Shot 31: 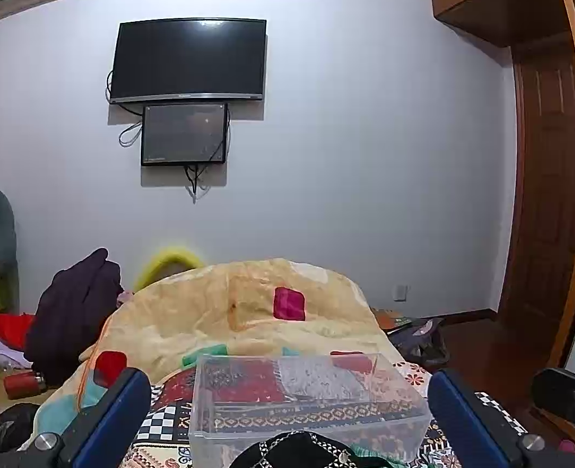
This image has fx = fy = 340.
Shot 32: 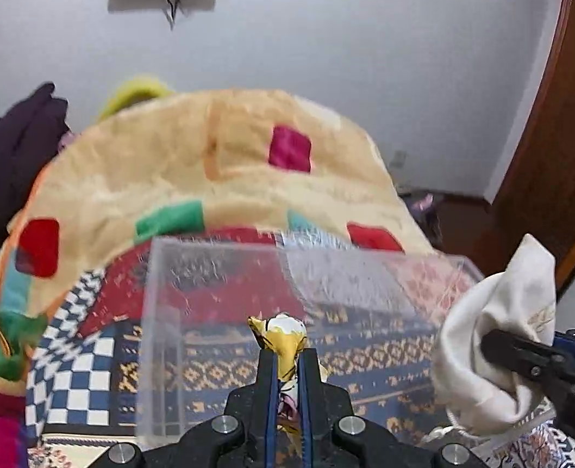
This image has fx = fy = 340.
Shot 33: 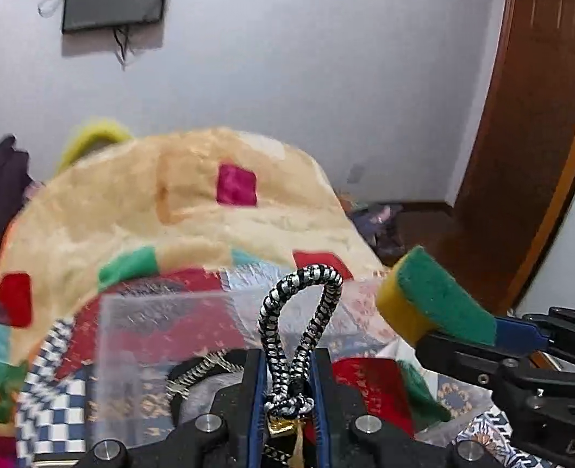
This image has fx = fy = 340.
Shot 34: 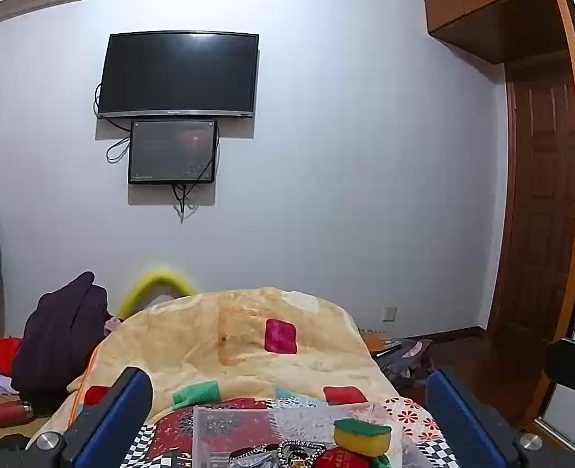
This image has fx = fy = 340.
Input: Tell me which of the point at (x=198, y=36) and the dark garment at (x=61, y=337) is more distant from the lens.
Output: point at (x=198, y=36)
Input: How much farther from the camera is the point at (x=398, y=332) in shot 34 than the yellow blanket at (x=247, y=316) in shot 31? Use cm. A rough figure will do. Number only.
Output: 117
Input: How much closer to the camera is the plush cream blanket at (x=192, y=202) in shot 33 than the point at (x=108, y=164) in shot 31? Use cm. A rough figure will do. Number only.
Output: 84
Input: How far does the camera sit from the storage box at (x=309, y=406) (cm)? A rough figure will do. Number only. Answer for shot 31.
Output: 43
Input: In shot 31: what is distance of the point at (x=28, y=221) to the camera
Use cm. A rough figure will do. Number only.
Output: 137
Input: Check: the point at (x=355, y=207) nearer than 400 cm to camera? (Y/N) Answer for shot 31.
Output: Y.
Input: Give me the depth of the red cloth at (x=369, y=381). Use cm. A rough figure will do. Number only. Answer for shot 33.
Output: 18
